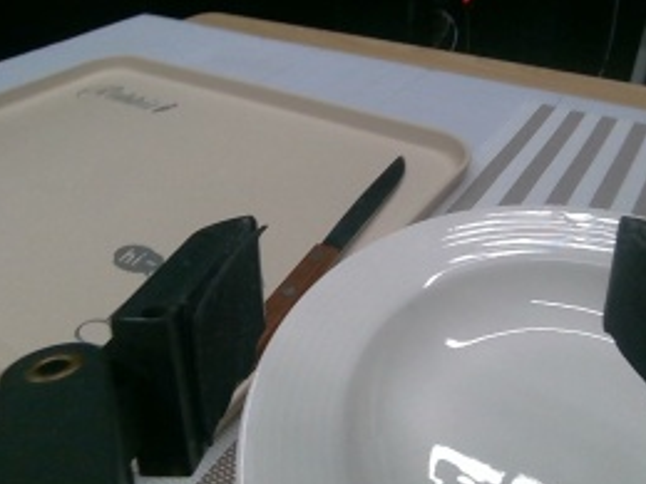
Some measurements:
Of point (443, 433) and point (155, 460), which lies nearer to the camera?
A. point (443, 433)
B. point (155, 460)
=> B
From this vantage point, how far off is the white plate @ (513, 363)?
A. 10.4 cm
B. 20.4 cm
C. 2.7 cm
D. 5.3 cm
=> B
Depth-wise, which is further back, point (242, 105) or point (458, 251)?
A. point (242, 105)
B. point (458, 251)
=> A
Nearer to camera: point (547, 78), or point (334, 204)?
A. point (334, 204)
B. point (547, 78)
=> A
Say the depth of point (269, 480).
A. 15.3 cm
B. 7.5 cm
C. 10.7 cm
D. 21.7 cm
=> A
